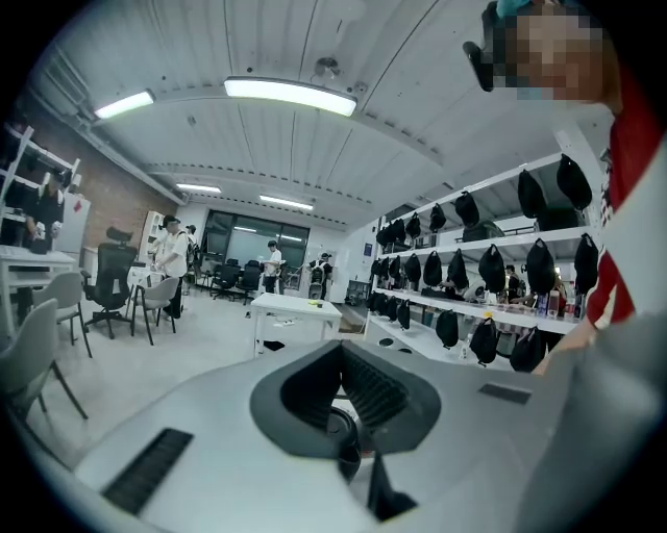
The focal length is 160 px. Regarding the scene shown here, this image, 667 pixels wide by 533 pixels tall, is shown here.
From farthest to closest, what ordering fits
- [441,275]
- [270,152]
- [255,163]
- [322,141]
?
1. [255,163]
2. [270,152]
3. [322,141]
4. [441,275]

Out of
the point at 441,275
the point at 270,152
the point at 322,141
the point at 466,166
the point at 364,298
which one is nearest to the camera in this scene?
the point at 441,275

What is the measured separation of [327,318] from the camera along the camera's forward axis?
139.6 cm

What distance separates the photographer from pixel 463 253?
98.7 centimetres

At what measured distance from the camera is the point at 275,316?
3131mm

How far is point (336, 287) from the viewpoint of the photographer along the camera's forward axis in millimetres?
4649

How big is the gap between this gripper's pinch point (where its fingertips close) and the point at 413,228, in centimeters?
152.7

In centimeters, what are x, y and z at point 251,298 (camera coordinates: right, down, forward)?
(-244.6, 97.5, 413.2)

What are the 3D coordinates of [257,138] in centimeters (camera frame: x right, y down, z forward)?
(-118.0, -187.3, 183.0)

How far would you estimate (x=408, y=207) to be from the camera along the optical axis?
5336mm

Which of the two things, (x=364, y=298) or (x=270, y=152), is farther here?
(x=364, y=298)

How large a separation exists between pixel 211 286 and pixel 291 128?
4358 millimetres

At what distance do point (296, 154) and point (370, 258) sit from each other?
3606mm

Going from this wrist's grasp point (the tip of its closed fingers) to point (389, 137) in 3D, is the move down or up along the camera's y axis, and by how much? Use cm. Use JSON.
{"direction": "up", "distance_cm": 145.0}

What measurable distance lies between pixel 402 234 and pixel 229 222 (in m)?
4.775

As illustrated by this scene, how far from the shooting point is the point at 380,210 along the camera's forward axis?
335.8 centimetres

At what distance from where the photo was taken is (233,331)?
2.032 m

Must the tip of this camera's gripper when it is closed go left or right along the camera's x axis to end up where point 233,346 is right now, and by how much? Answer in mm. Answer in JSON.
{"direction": "left", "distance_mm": 1317}

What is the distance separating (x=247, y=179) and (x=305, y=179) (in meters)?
1.226

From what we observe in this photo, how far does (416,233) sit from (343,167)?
1778 mm

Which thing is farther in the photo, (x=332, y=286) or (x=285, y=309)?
(x=332, y=286)

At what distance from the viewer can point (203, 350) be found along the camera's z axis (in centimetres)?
134.4

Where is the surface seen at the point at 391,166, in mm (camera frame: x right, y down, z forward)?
(838, -1528, 2140)

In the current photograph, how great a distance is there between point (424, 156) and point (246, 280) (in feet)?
15.057

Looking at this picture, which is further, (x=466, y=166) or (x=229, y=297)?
(x=229, y=297)

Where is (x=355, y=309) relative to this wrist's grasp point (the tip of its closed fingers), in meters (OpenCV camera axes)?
(0.509, 1.208, 4.135)

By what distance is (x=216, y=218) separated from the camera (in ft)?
13.172
